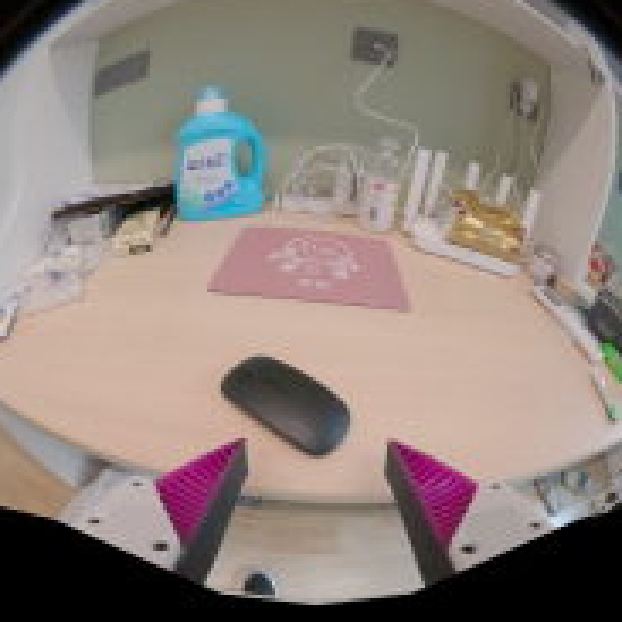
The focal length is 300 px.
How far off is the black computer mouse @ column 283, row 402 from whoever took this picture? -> It's roughly 221 millimeters from the lens.
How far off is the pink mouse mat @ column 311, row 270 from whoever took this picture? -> It's roughly 416 millimeters from the lens.
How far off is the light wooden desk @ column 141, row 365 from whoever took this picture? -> It's roughly 259 millimeters from the lens.
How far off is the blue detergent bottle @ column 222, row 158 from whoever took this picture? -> It's roughly 480 millimeters from the lens.
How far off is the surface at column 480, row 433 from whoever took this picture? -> It's roughly 226 millimeters from the lens.
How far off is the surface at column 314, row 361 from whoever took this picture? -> It's roughly 285 millimeters from the lens.
